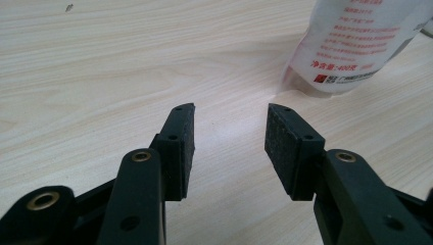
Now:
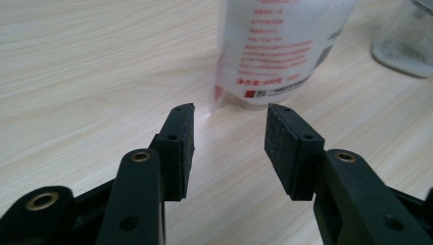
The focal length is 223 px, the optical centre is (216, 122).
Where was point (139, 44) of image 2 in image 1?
[205, 24]
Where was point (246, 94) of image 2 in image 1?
[316, 78]
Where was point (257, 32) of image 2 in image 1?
[352, 11]
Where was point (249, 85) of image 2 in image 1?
[323, 68]
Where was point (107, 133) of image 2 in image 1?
[179, 100]
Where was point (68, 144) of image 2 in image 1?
[144, 105]
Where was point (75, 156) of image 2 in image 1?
[150, 116]
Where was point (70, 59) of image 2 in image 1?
[143, 31]
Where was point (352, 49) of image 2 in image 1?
[418, 51]
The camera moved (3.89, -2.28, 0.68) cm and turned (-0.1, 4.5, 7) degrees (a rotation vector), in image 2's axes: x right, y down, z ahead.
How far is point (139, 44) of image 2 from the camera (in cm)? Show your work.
Match in image 1: (205, 24)
Lens distortion: small
Without the rotation = (205, 24) rotated by (0.1, -4.5, -7) degrees = (175, 26)
Shift in x = 175 − 139 = 36 px
Pixels from centre = 175 − 216 = -41 px
Depth = (focal length × move right − pixels from centre × move ahead) / shift = (223 × 3.89 − (-41) × 0.68) / 36 = (867.47 − (-27.88)) / 36 = 895.35 / 36 = 24.9 cm
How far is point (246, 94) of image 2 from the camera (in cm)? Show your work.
Match in image 1: (316, 78)
Lens distortion: small
Without the rotation = (316, 78) rotated by (0.1, -4.5, -7) degrees = (290, 68)
Shift in x = 290 − 246 = 44 px
Pixels from centre = 290 − 216 = 74 px
Depth = (focal length × move right − pixels from centre × move ahead) / shift = (223 × 3.89 − 74 × 0.68) / 44 = (867.47 − 50.32) / 44 = 817.15 / 44 = 18.6 cm
